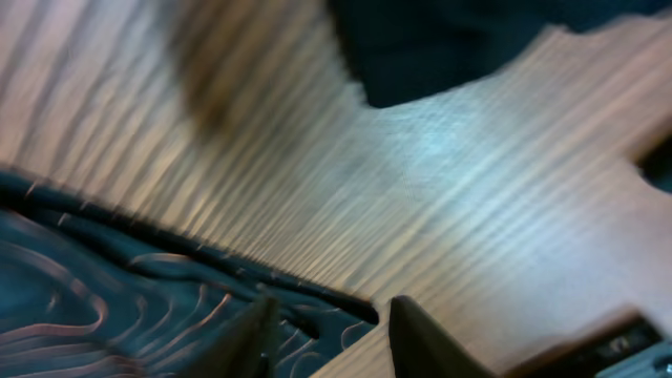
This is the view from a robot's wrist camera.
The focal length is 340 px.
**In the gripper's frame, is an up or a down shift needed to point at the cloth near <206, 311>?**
down

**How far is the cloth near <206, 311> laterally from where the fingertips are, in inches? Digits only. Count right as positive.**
-2.4

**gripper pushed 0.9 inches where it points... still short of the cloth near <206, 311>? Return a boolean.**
True

